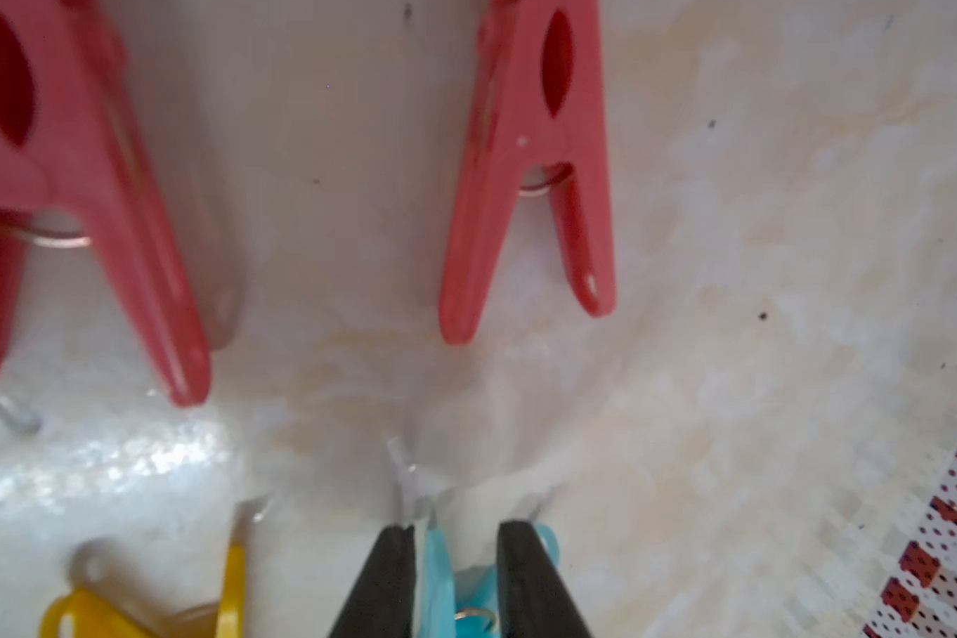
| fingertip-to-teal clothespin at <435, 580> distance | 1.0 cm |
